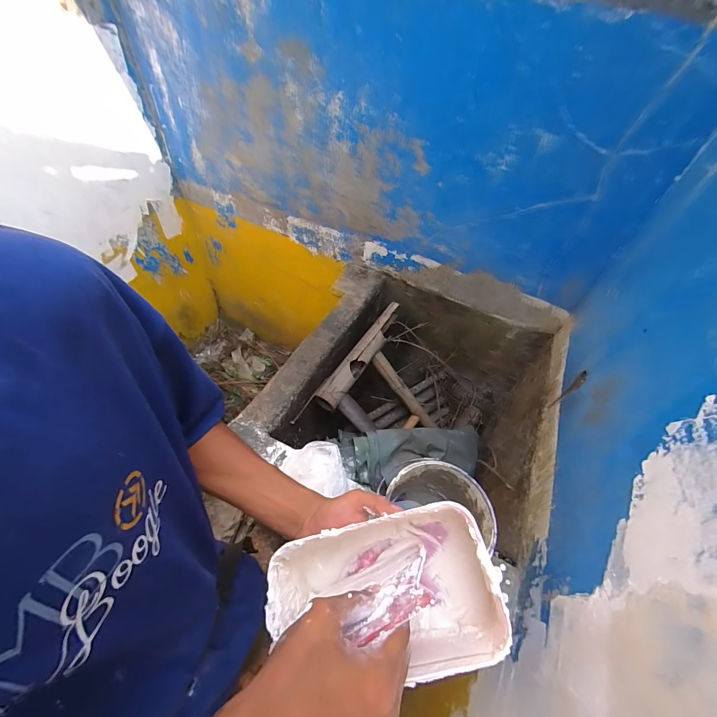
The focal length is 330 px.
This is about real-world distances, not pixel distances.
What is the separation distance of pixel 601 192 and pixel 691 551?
0.82 m

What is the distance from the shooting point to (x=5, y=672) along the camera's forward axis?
0.579 ft

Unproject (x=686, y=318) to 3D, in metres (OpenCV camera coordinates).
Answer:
(0.512, -0.062, 0.520)

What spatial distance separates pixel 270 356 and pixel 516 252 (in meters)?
1.45

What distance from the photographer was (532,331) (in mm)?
1189

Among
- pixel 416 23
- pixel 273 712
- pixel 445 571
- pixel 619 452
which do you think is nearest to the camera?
pixel 273 712

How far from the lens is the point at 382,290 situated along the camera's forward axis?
1329 millimetres

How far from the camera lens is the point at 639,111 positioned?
0.71 meters

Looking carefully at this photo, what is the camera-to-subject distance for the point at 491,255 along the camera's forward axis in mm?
1063

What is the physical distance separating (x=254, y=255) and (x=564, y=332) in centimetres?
133.6

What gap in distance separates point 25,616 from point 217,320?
6.669 feet

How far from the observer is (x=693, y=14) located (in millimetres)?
600

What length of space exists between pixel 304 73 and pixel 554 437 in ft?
3.89

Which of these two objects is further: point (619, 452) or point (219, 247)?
point (219, 247)

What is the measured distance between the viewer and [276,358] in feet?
6.57

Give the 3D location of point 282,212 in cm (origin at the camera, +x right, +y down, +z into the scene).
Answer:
(-30.0, -57.7, 131.6)

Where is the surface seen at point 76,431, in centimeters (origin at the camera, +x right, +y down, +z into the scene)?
(-16.8, 4.4, 19.9)

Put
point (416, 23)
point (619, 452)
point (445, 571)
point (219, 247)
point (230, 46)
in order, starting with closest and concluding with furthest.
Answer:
point (445, 571) → point (619, 452) → point (416, 23) → point (230, 46) → point (219, 247)

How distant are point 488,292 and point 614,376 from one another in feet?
1.82

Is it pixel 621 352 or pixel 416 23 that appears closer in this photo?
pixel 621 352

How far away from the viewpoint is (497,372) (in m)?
1.41

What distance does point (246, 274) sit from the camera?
1.74 meters

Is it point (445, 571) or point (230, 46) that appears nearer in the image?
point (445, 571)
